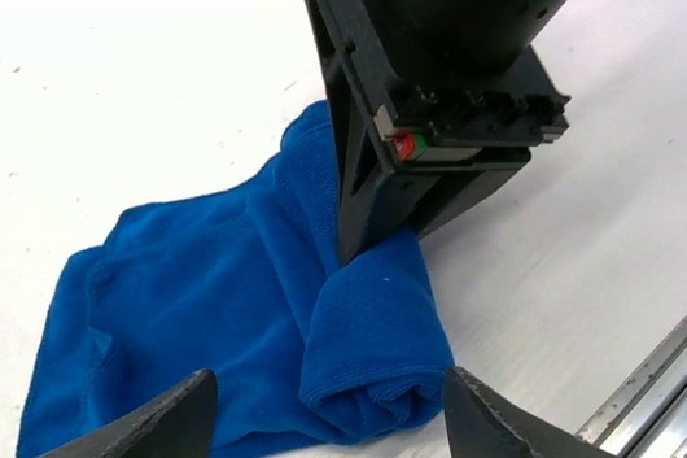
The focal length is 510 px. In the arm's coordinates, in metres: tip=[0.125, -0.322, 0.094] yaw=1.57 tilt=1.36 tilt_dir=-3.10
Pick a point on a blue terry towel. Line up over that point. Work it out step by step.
Blue terry towel: at (228, 284)
Spot straight below the gripper: (370, 433)
Gap right in the picture ~ -0.073 m
Gap up in the picture ~ 0.080 m
Picture right, in the arm's axes = (cos(yaw), sin(yaw)) = (cos(1.57), sin(1.57)) = (0.001, 1.000)
Picture up, in the arm's axes = (-sin(yaw), cos(yaw)) = (-1.000, 0.001)
Move = gap right * picture right + gap up * picture up = -0.073 * (0.001, 1.000) + 0.080 * (-1.000, 0.001) = (-0.080, -0.073) m
Goal = tip + move = (0.125, -0.322) + (-0.080, -0.073) = (0.045, -0.395) m
Length of the move = sqrt((-0.080)**2 + (-0.073)**2) = 0.108 m
Lined up already (within 0.02 m)? 0.108 >= 0.02, so no
